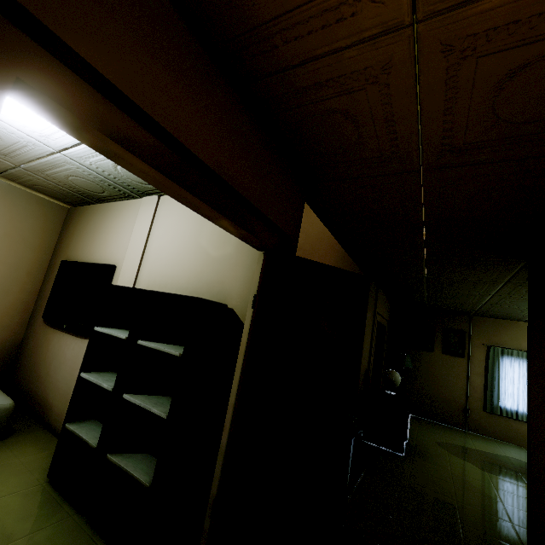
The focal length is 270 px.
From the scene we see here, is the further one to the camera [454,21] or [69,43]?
[454,21]

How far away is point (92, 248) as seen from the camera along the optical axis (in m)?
3.61

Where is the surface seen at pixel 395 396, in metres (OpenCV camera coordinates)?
(2.18, 2.19, 4.85)

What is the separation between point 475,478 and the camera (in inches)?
155

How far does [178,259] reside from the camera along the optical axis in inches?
107

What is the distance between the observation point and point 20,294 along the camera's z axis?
3.88 metres

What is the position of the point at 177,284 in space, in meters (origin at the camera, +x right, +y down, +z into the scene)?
(-0.92, 0.12, 2.64)

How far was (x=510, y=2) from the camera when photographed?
3.08 ft

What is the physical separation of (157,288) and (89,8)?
2.23 meters

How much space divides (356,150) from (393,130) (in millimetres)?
263

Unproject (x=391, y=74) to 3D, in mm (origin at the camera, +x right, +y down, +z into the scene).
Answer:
(548, -916, 1263)

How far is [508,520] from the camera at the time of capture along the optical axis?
9.84ft

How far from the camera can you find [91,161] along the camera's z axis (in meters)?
2.64

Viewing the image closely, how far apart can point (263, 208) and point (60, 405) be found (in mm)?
3244

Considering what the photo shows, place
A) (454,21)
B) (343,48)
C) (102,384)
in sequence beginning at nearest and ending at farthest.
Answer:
1. (454,21)
2. (343,48)
3. (102,384)

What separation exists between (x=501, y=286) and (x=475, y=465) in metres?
2.96

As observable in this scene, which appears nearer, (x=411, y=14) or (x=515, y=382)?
(x=411, y=14)

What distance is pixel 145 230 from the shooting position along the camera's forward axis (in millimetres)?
3084

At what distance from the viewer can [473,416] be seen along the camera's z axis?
21.8 ft

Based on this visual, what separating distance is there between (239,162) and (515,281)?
428 cm

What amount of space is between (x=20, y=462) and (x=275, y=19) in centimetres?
378

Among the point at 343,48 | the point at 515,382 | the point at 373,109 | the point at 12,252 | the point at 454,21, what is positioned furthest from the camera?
the point at 515,382

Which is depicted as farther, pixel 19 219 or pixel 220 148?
pixel 19 219
